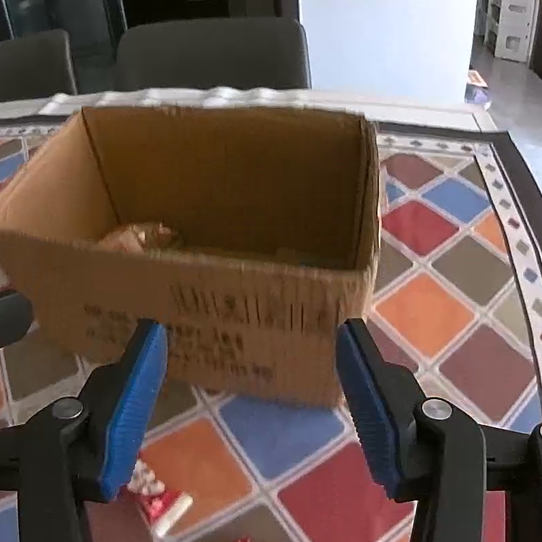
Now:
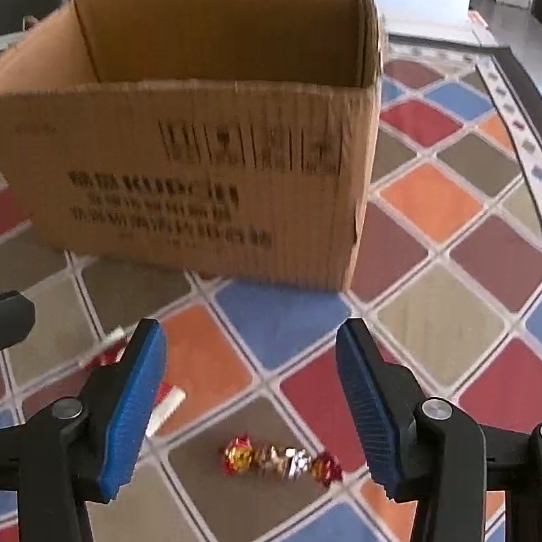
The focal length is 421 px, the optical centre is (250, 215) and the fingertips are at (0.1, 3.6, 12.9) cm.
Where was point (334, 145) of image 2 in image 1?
[332, 315]
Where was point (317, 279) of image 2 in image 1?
[314, 402]
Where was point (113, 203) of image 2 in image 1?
[125, 332]
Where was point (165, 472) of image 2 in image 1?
out of view
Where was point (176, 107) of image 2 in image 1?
[186, 277]
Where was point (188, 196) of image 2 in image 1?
[196, 337]
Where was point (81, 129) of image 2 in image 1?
[95, 276]
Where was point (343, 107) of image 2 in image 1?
[341, 287]
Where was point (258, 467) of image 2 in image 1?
out of view
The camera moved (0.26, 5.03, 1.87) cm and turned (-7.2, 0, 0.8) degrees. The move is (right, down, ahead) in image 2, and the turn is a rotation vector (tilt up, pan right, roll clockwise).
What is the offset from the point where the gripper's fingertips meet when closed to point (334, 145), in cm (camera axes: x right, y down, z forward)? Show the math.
Match in image 1: (332, 315)
Lens distortion: small
Without the rotation = (332, 315) rotated by (7.2, 0, -0.8) degrees = (331, 259)
Shift in y = 259 - 145 = 114 px
Pixels from centre = 259 - 215 = 44 px
Depth = (focal length * move down - pixels from centre * move ahead) / shift = (421 * 5.03 - 44 * 1.87) / 114 = (2117.63 - 82.28) / 114 = 2035.35 / 114 = 17.9 cm
Right of the camera = (x - centre x) * depth / focal length = (334 - 250) * 17.9 / 421 = 3.6 cm
Down from the camera = (y - centre y) * depth / focal length = (145 - 215) * 17.9 / 421 = -3.0 cm
Offset = (right, down, depth) - fingertips = (3.6, -3.0, 17.9) - (0.1, 3.6, 12.9) = (3.5, -6.6, 5.0) cm
Would closing now pinch that exact spot? no
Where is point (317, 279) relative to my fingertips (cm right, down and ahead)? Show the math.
Match in image 1: (314, 402)
Lens distortion: too large to triangulate
Estimated depth ≈ 25.3 cm
Right of the camera = (x - centre x) * depth / focal length = (317 - 250) * 25.3 / 421 = 4.0 cm
Down from the camera = (y - centre y) * depth / focal length = (279 - 215) * 25.3 / 421 = 3.8 cm
Offset = (right, down, depth) - fingertips = (4.0, 3.8, 25.3) - (0.1, 3.6, 12.9) = (3.9, 0.2, 12.4) cm
Would closing now pinch that exact spot? no
